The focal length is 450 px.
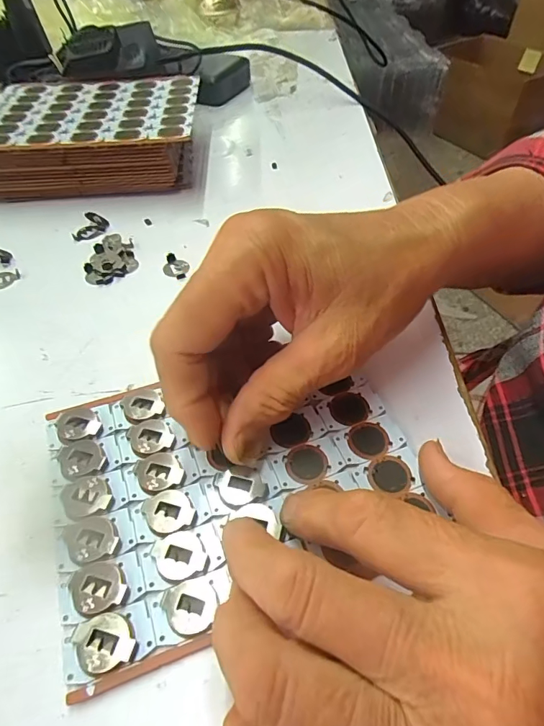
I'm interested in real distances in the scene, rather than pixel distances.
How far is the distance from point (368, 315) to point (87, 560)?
0.138 m

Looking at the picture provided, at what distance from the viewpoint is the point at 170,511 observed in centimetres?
17.7

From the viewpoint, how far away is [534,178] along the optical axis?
0.241 m

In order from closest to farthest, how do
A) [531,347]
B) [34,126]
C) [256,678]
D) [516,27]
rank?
[256,678], [531,347], [34,126], [516,27]

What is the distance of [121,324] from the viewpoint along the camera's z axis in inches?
10.09

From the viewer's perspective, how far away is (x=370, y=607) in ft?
0.361

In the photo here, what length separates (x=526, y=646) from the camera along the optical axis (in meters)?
0.095

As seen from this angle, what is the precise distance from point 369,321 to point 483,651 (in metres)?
0.105

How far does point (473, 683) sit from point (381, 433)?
0.369ft

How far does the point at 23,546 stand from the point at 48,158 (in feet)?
0.845

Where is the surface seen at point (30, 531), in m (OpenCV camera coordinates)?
(-0.096, 0.067, 0.178)

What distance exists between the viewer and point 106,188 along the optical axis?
1.084ft

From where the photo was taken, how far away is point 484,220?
0.196 meters

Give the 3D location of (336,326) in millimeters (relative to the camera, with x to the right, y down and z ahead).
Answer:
(24, -13, 165)

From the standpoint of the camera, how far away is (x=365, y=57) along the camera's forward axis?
0.983 metres

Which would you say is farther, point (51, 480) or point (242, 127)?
point (242, 127)

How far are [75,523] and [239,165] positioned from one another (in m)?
0.301

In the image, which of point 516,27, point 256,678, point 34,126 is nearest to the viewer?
point 256,678

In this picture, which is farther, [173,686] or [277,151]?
[277,151]

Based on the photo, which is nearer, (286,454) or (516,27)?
(286,454)

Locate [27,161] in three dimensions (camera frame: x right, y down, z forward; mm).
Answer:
(-169, -140, 309)

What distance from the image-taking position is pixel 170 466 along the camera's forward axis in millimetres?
189

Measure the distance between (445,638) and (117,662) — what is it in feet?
0.345
